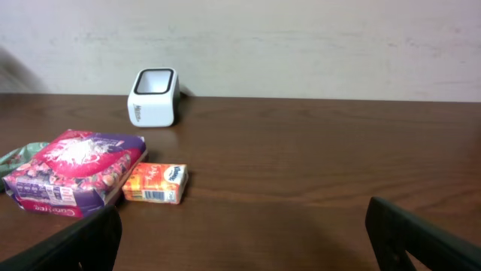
Operator: If a zoomed-in crop is centered on the green packet seen at (19, 156) and I want it on the bar wrapper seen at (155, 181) instead, which way do I slide the crop, left or right?
A: right
B: left
Robot: A
Operator: If the green packet seen at (19, 156) slid a bit rightward in the camera's view, would the room between it and the gripper become larger or smaller?
A: larger
B: smaller
Robot: B
Operator: Suppose a fan blew on the bar wrapper from the side that faces the centre of the picture. Which way would it get pushed, left or right?
A: left
B: right
Robot: A
